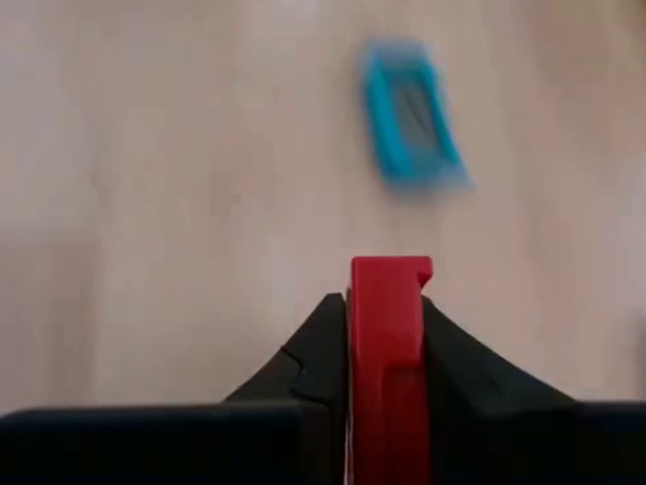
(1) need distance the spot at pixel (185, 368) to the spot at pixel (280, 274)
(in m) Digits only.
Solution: 0.048
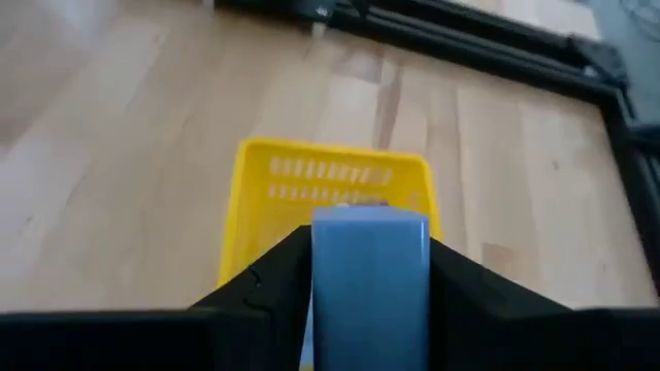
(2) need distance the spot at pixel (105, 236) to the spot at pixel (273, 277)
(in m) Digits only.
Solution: 0.180
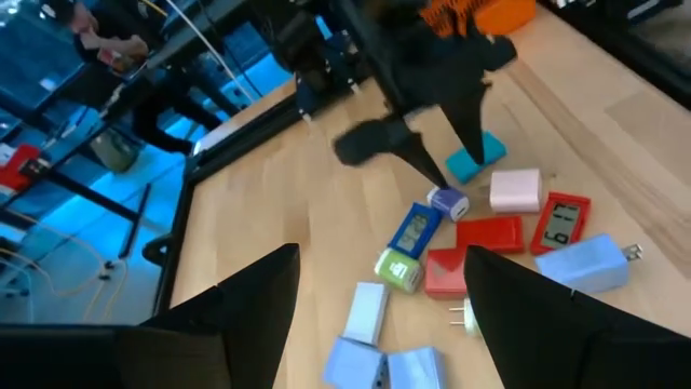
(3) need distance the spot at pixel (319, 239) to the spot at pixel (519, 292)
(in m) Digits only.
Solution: 0.422
